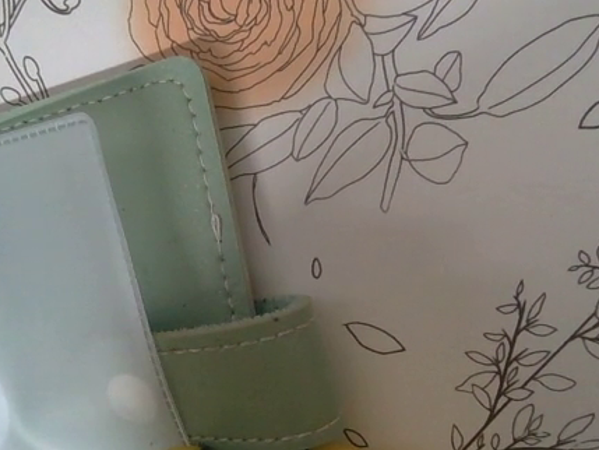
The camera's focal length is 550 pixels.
The range from the camera to the spot at pixel (x=189, y=158) is 3.5 inches.
The straight-line distance between the spot at pixel (x=582, y=336) and the spot at pixel (x=478, y=104) is 1.5 inches.
Going straight from the spot at pixel (x=356, y=345) to the spot at pixel (x=289, y=379) covers 0.5 inches.
Going straight from the spot at pixel (x=189, y=158) to the spot at pixel (x=179, y=39) covers 0.9 inches.
The distance between the lens and the spot at pixel (x=289, y=379) is 3.3 inches.
The z-distance from the camera to the spot at pixel (x=179, y=39) is 3.7 inches.
The scene depth at the spot at pixel (x=582, y=336) is 3.4 inches.
Seen from the camera, the spot at pixel (x=478, y=104) lies at a depth of 3.4 inches.
